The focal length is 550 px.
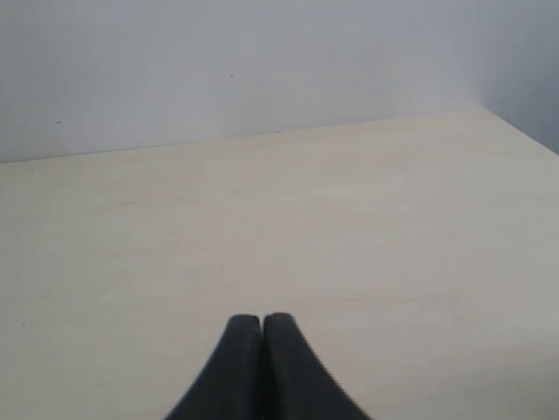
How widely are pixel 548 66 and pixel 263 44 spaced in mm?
370

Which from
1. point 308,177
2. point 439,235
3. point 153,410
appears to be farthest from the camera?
point 308,177

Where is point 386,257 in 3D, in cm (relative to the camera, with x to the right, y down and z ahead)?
(9.0, 4.0, 47.2)

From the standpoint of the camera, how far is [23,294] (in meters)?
0.445

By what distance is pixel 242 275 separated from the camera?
0.458 m

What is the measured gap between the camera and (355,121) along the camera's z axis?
72.5 cm

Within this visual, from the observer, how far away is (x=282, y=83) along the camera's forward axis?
2.228 ft

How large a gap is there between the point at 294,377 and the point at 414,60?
65.8cm

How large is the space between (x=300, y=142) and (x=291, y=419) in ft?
2.026

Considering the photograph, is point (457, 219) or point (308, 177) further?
point (308, 177)

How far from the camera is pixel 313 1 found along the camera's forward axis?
630 millimetres

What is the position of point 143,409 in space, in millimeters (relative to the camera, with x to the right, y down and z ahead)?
(-85, 124, 345)

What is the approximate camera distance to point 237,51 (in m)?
0.647

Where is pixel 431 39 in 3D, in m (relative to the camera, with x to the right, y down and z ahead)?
(0.183, -0.206, 0.680)

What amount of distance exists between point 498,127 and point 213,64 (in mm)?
360

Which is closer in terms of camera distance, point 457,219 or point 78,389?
point 78,389

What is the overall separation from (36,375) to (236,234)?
0.679 feet

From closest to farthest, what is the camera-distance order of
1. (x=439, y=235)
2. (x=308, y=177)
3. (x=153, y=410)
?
1. (x=153, y=410)
2. (x=439, y=235)
3. (x=308, y=177)

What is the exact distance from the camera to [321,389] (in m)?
0.086

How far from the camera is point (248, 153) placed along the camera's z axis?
26.08 inches

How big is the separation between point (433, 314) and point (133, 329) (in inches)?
8.65

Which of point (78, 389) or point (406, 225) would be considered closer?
point (78, 389)

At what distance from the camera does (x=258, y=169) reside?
62.6 centimetres
